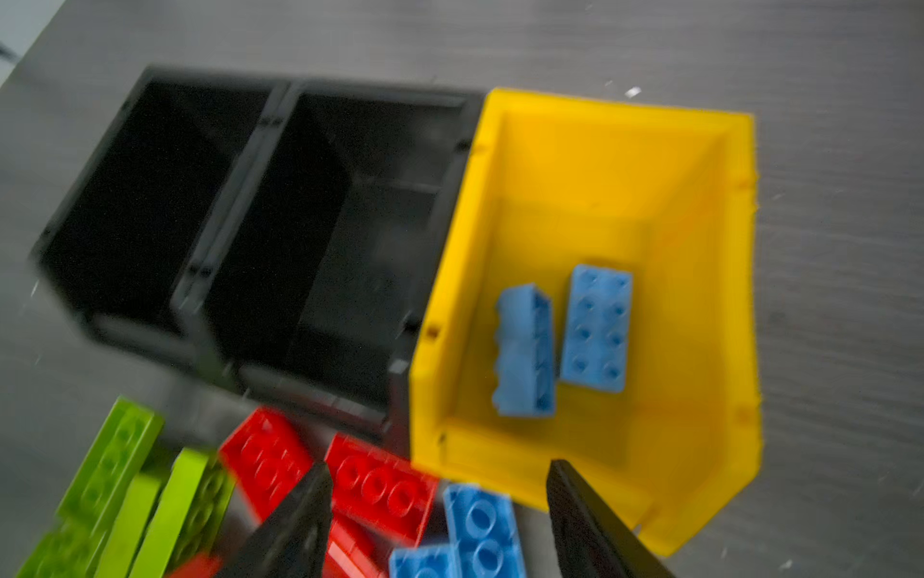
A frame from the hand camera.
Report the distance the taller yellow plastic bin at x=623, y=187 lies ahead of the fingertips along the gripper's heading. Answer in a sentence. Moving straight along its axis, the tool tip reaches the level of the taller yellow plastic bin at x=623, y=187 after 5.2 in.
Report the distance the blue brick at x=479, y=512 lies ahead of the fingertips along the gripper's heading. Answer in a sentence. Moving straight along its axis, the tool tip reaches the level of the blue brick at x=479, y=512 after 1.4 in.
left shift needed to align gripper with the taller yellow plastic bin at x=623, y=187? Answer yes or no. No
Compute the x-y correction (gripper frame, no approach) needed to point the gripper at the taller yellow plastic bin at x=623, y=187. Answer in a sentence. The alignment correction needed for the taller yellow plastic bin at x=623, y=187 in the gripper's own frame is 4.3 in to the right and 2.1 in up.
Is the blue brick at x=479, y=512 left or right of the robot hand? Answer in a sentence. Relative to the end effector, the blue brick at x=479, y=512 falls on the right.
